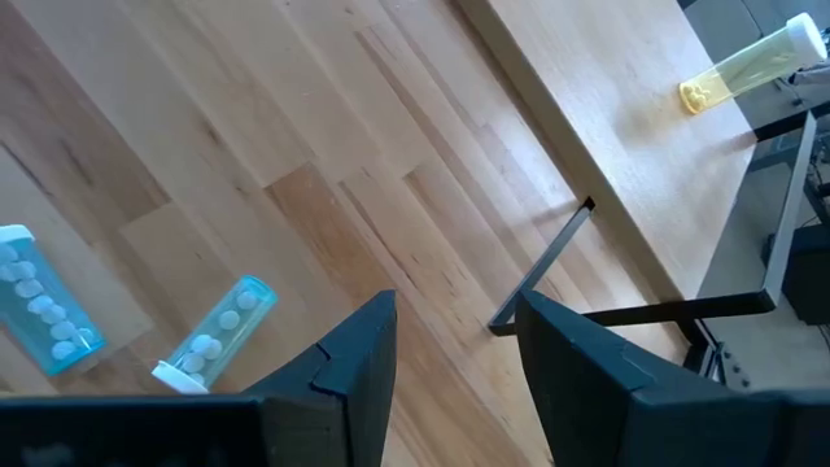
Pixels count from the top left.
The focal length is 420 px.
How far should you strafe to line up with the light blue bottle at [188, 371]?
124 mm to the left
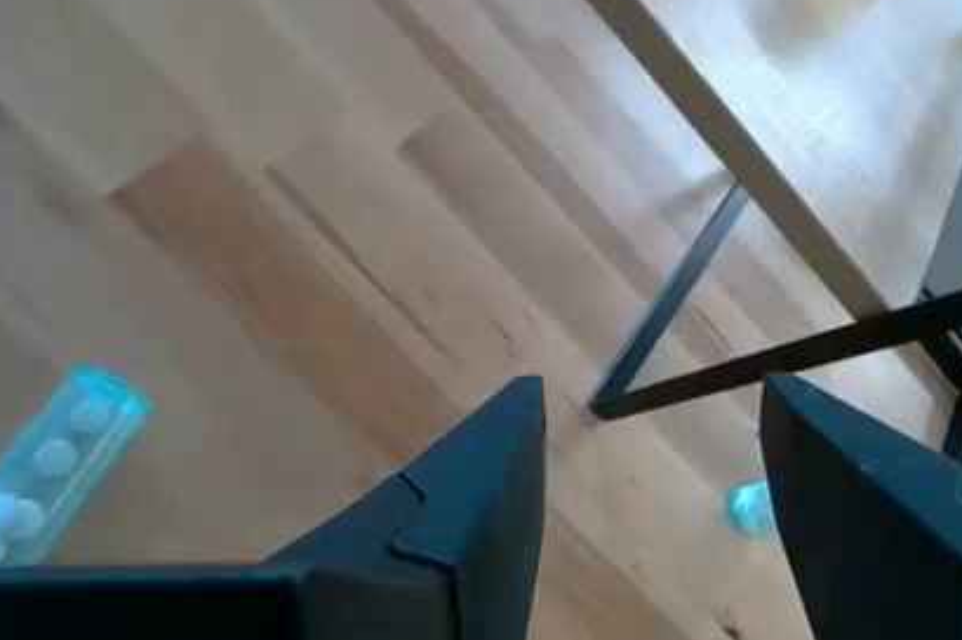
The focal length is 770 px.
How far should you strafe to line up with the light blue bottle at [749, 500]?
60 mm to the right
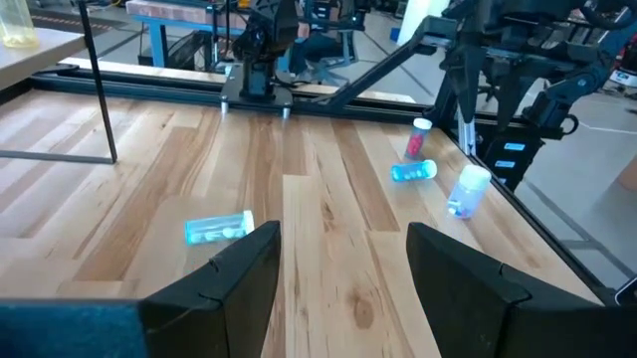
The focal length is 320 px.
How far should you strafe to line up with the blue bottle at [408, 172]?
112 mm to the right
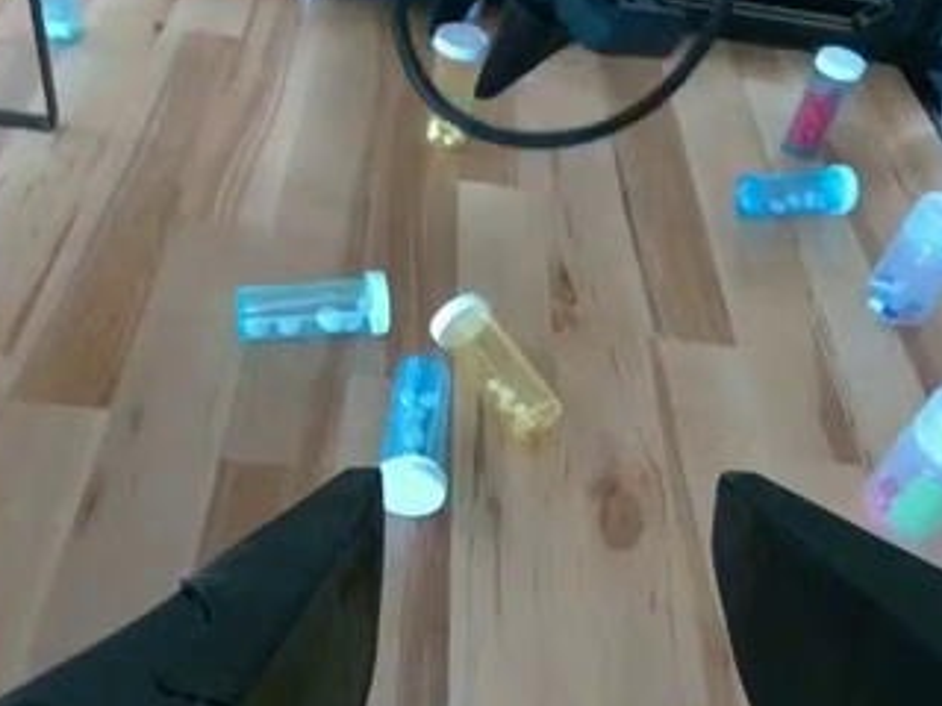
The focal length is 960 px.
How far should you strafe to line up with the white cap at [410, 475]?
36 mm to the left
